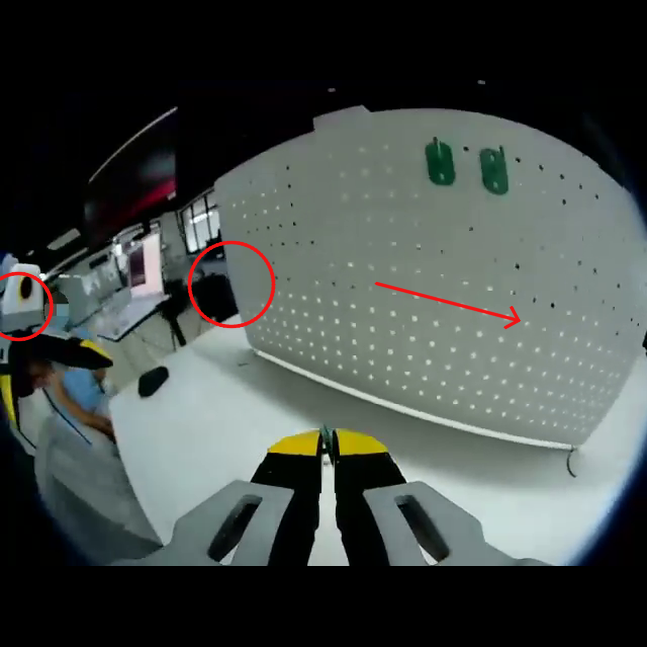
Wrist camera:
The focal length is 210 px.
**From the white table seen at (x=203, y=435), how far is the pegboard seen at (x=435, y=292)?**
378mm

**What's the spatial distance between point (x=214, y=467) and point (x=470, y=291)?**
379mm

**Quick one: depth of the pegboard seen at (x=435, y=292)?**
196mm

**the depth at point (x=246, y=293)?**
382mm

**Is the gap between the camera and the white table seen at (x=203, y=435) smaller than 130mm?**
no

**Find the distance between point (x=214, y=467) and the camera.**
225mm

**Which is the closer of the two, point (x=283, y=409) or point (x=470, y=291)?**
point (x=470, y=291)

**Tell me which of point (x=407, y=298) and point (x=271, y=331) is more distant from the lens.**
point (x=271, y=331)

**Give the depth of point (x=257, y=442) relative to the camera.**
267mm

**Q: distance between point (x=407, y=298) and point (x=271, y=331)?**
260mm

